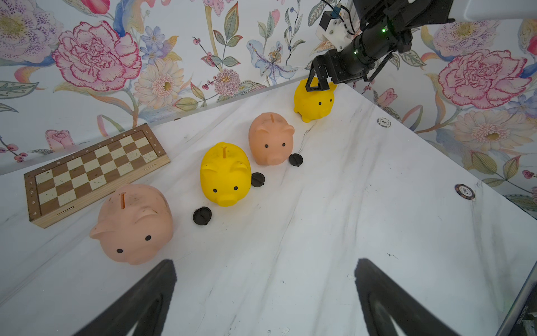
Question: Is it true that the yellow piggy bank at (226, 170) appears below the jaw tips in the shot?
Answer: No.

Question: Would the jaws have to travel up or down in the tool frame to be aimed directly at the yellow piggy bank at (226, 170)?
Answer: For pointing at the yellow piggy bank at (226, 170), the required vertical shift in the gripper's own frame is down.

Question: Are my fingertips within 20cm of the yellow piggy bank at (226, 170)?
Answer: No

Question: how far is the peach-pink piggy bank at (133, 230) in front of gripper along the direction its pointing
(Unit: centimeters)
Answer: The gripper's remaining advance to be level with the peach-pink piggy bank at (133, 230) is 13.4cm.

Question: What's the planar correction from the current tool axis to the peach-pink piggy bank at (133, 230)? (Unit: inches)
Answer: To center the peach-pink piggy bank at (133, 230) on the tool axis, the gripper moves 7.3in left and 4.3in down.

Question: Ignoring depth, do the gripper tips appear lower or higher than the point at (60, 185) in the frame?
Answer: In the frame, the gripper tips appear lower than the point at (60, 185).

